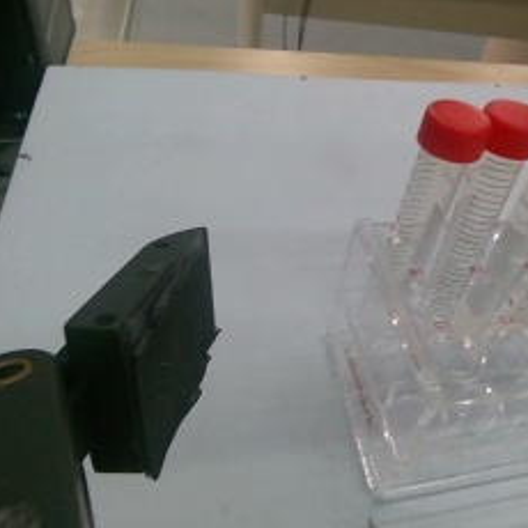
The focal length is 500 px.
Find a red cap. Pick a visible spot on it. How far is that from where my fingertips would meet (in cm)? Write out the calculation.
Where the fingertips would meet: at (379, 261), depth ≈ 11.2 cm
Red cap: at (455, 129), depth ≈ 14.4 cm
Forward = object depth - fingertip depth = 14.4 - 11.2 = 3.2 cm
Right of the fingertips ≈ 2.5 cm
Down from the fingertips ≈ -3.8 cm
Total distance = √(forward² + right² + down²) = √(3.2² + 2.5² + (-3.8)²) = 5.6 cm
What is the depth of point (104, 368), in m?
0.066
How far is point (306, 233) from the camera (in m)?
0.292
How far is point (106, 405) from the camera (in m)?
0.067
